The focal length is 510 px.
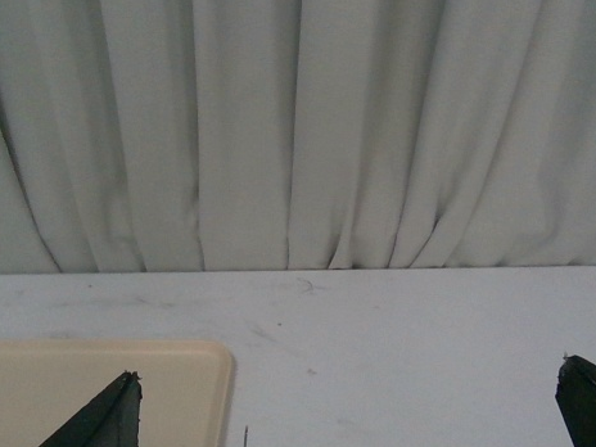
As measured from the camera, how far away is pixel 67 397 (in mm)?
428

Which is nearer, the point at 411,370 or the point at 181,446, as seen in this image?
the point at 181,446

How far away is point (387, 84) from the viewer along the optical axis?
1.639 feet

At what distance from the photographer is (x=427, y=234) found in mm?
578

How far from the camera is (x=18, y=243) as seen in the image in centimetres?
57.1

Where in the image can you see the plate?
(30, 434)

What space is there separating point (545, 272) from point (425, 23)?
32.9cm

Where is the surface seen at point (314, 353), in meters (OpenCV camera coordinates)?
(0.015, 0.125, 0.483)

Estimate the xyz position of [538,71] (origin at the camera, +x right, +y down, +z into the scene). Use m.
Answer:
(0.223, -0.140, 0.487)

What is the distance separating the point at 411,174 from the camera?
1.747ft

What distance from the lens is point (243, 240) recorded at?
57.9cm

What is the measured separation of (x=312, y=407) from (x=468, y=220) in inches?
10.76

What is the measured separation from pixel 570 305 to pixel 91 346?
0.502m

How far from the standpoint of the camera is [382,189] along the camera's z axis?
0.550m

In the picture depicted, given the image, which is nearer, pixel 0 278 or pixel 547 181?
pixel 547 181

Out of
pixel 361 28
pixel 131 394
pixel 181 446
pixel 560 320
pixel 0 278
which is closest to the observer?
pixel 131 394

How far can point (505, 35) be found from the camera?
1.494 ft

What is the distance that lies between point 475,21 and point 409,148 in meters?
0.132
